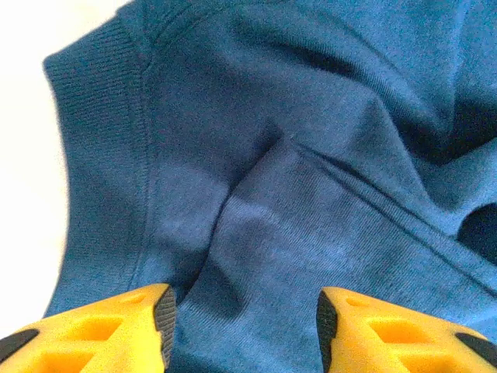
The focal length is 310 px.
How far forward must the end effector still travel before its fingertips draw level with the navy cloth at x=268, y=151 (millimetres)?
In the gripper's forward direction, the gap from the tips to the navy cloth at x=268, y=151 measures 34 mm.
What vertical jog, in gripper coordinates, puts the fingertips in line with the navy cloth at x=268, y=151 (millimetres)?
The TCP, moving up or down in the gripper frame to center on the navy cloth at x=268, y=151, needs to go 36 mm up.
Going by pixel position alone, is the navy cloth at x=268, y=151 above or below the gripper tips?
In the photo, the navy cloth at x=268, y=151 is above the gripper tips.
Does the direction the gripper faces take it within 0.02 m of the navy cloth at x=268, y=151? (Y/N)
N
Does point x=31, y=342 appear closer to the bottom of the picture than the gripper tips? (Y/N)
Y.
